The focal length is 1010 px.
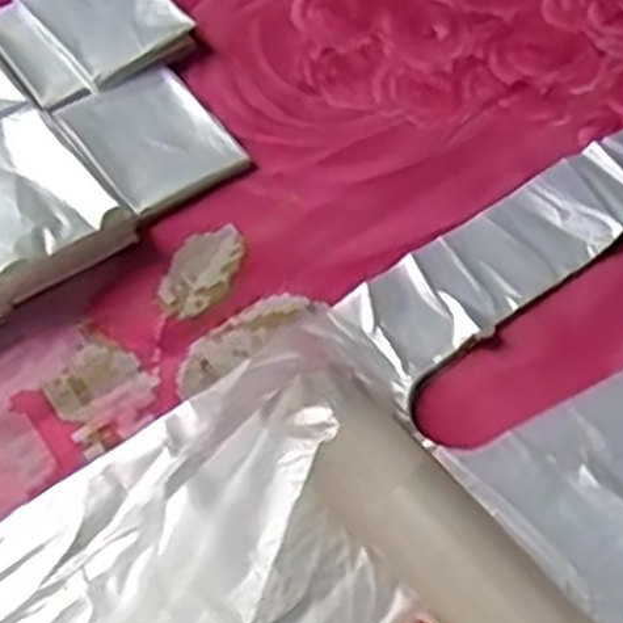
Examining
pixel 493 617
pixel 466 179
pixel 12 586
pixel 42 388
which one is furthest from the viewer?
pixel 466 179

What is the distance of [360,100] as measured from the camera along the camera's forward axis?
1.679 ft

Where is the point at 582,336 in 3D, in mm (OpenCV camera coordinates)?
(117, 11, 426)

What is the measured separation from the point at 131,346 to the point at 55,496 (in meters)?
0.072

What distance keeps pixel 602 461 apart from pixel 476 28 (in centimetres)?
25.5

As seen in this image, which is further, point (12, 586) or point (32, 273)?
point (32, 273)

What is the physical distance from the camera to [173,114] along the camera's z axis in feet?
1.655

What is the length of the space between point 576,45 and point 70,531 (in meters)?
0.344

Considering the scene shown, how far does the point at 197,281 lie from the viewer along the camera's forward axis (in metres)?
0.457

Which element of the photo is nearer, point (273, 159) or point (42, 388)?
point (42, 388)

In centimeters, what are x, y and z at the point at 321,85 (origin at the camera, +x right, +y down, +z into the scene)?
(0.6, -11.5, 52.0)

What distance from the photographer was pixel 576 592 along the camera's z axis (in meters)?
0.362

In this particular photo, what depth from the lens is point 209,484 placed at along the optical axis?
1.306ft

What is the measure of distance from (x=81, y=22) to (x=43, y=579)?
0.963 feet

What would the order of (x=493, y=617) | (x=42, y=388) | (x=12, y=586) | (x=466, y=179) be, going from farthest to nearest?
1. (x=466, y=179)
2. (x=42, y=388)
3. (x=12, y=586)
4. (x=493, y=617)

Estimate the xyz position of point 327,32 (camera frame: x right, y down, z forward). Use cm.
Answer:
(0.9, -14.7, 53.8)

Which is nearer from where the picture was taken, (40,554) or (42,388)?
(40,554)

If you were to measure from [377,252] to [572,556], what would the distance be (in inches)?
6.38

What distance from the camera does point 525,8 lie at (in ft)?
1.759

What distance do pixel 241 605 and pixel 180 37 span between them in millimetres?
312

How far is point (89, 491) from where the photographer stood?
15.85 inches

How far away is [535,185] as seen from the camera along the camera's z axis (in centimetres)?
46.8

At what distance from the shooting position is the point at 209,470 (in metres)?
0.402
